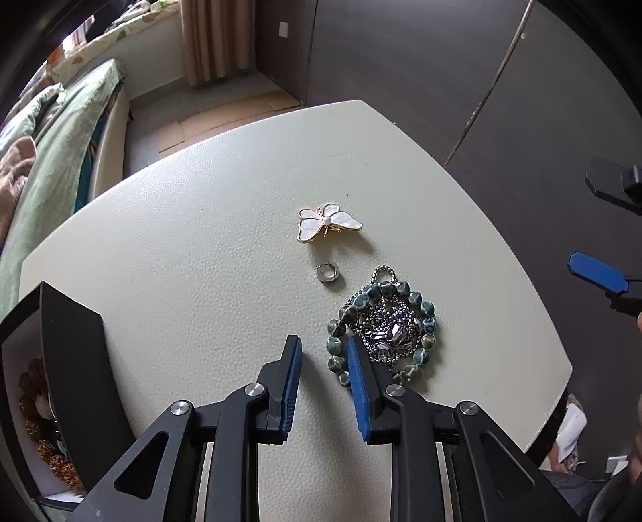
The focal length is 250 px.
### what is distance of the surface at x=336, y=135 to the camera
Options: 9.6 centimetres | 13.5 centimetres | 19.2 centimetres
19.2 centimetres

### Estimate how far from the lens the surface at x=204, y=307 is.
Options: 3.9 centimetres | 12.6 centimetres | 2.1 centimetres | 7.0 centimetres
12.6 centimetres

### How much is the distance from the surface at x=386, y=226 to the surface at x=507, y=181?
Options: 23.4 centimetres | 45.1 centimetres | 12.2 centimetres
45.1 centimetres

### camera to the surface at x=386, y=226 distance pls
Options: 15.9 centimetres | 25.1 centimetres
15.9 centimetres

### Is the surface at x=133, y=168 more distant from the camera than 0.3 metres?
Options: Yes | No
Yes

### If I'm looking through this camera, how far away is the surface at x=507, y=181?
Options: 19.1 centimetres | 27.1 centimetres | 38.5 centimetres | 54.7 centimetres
38.5 centimetres

